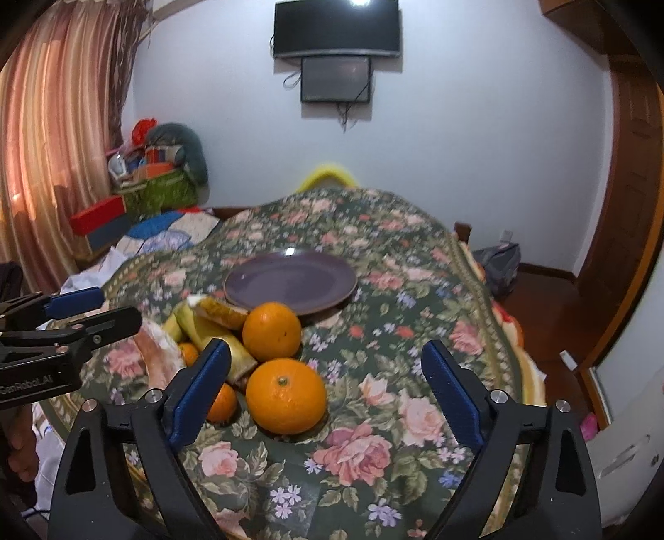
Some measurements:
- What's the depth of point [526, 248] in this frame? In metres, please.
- About 1.462 m
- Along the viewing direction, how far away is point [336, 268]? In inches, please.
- About 15.9 in
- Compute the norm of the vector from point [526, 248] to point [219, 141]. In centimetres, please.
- About 231.9 cm
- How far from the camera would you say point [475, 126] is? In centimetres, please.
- About 113.6 cm
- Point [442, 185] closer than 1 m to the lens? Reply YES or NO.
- NO
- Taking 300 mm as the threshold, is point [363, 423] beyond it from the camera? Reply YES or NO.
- NO
